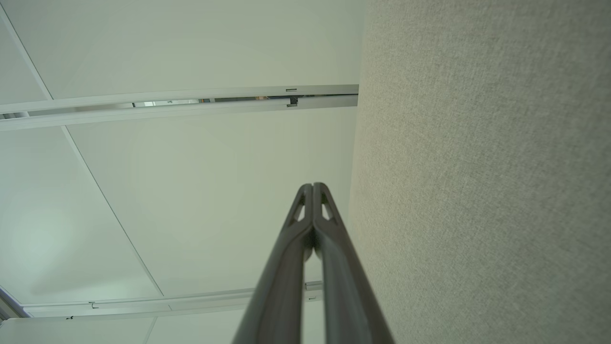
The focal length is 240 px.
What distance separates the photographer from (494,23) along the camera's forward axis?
0.142 meters

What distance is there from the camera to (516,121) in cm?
13.5

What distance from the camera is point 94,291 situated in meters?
1.182

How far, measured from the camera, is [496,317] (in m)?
0.162

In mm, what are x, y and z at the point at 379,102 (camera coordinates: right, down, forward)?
(103, -95, 324)

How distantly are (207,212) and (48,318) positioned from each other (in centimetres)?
121.9

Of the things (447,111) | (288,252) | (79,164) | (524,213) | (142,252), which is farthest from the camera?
(142,252)

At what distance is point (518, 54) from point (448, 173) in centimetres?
9.4

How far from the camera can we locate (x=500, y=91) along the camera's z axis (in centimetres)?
14.4

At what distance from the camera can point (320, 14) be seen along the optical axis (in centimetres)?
66.7

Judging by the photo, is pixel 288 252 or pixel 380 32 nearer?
pixel 288 252

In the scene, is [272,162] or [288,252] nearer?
[288,252]

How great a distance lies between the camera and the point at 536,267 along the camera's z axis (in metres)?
0.133

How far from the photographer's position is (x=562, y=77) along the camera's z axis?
0.110m

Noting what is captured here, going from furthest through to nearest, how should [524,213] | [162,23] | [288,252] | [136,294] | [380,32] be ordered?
1. [136,294]
2. [162,23]
3. [380,32]
4. [524,213]
5. [288,252]

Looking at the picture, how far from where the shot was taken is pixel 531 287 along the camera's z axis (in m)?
0.136

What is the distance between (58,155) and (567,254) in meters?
1.245

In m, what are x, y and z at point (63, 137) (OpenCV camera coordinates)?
(-0.840, -0.119, 0.785)

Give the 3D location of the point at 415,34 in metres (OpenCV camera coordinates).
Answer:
(0.108, -0.133, 0.226)

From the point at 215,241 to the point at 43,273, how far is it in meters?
0.901

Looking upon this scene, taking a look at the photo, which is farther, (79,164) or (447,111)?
(79,164)

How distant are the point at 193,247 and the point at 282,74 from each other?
0.880 m

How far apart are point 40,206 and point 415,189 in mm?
1372
